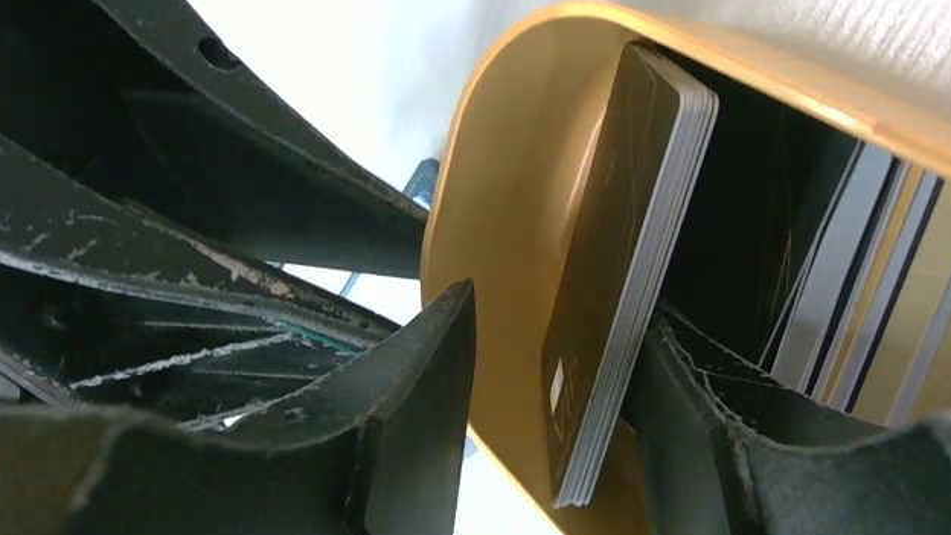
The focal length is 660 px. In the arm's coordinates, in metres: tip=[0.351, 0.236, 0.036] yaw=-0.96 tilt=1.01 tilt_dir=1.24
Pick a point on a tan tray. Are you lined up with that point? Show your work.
Tan tray: at (529, 110)
Where the gripper would land, going straight down: (569, 287)
Gap right in the image ≈ -0.009 m
Gap up in the image ≈ 0.041 m
Image right, in the arm's axes = (cos(yaw), sin(yaw)) = (cos(-0.96), sin(-0.96)) = (0.574, -0.819)
Image up, in the arm's axes = (-sin(yaw), cos(yaw)) = (0.819, 0.574)
Move = gap right × image right + gap up × image up = -0.009 × (0.574, -0.819) + 0.041 × (0.819, 0.574) = (0.028, 0.031) m
Goal = tip + move = (0.351, 0.236) + (0.028, 0.031) = (0.379, 0.267) m
Distance to move = √(0.028² + 0.031²) = 0.042 m
Lined up (within 0.02 m)? 0.042 ≥ 0.02, so no
